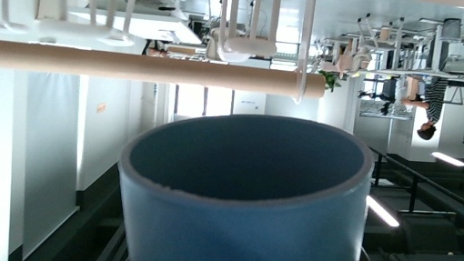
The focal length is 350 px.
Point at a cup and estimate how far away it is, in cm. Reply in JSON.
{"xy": [244, 206], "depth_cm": 7.6}
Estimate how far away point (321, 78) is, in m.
0.20
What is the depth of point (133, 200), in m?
0.09
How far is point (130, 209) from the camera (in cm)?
8.7
